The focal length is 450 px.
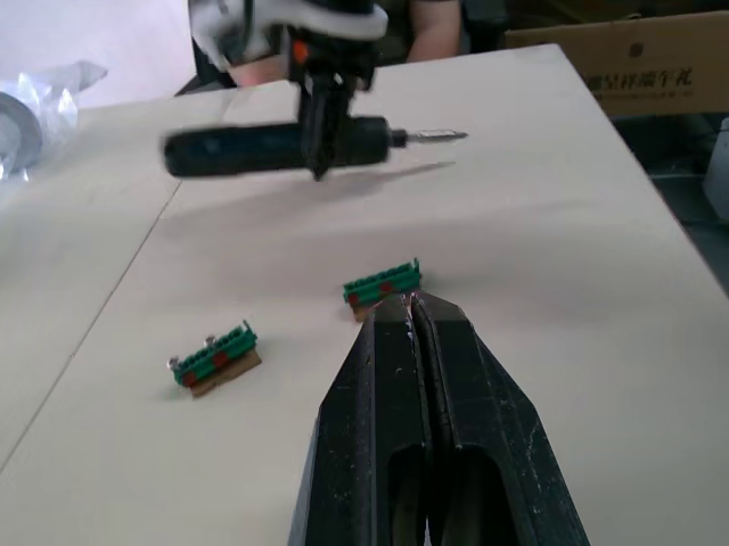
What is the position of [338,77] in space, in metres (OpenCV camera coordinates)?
(-0.015, -0.115, 0.265)

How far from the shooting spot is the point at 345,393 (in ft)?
0.218

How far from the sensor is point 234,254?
33.9cm

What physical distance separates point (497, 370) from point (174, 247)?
1.112 feet

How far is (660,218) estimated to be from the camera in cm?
29.6

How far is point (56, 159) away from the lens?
545 mm

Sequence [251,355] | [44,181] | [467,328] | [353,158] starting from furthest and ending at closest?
[44,181]
[353,158]
[251,355]
[467,328]

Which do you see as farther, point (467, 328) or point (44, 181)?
point (44, 181)

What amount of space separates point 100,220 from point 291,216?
0.632 feet

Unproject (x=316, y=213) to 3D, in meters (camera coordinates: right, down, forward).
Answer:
(-0.038, -0.047, 0.355)

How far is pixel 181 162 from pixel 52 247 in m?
0.181

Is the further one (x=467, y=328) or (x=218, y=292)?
(x=218, y=292)

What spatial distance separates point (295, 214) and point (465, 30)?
2.367ft

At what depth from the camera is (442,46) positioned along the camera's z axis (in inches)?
32.46

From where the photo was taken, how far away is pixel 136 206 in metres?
0.418

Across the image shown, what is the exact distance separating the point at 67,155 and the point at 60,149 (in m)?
0.030

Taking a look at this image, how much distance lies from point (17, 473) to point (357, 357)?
0.872ft

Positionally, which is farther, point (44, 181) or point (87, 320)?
point (44, 181)

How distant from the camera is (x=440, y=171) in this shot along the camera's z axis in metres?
0.368

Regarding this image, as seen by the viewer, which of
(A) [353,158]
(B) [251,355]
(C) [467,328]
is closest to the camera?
(C) [467,328]

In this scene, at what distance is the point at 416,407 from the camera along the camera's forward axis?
2.44 inches

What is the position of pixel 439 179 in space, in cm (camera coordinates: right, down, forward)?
(6.1, -7.5, 36.0)

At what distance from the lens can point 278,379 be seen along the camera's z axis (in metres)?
0.252
